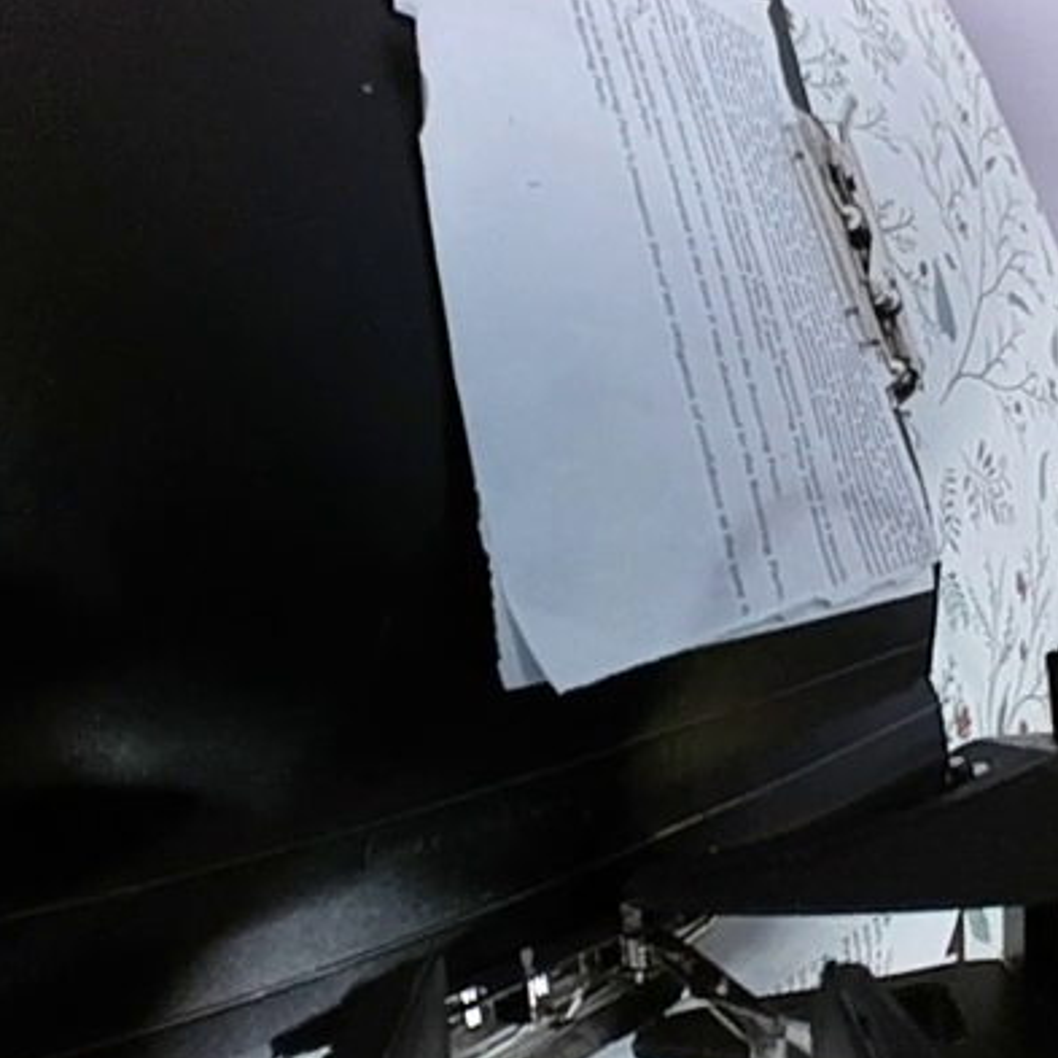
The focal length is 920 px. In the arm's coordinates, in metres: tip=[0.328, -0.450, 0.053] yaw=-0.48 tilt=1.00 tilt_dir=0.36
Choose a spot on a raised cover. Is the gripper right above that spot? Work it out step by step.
Raised cover: pixel (74, 445)
Spot straight below the gripper: (633, 1003)
Offset right in the picture ~ -0.054 m
Offset up in the picture ~ 0.063 m
Picture right, in the arm's axes = (cos(yaw), sin(yaw)) = (cos(-0.48), sin(-0.48)) = (0.887, -0.462)
Picture up, in the arm's axes = (-sin(yaw), cos(yaw)) = (0.462, 0.887)
Move = offset right * picture right + offset up * picture up = -0.054 * (0.887, -0.462) + 0.063 * (0.462, 0.887) = (-0.019, 0.081) m
Goal = tip + move = (0.328, -0.450) + (-0.019, 0.081) = (0.309, -0.369) m
Length of the move = sqrt((-0.019)**2 + 0.081**2) = 0.083 m
Lined up (within 0.02 m)? 0.083 >= 0.02, so no
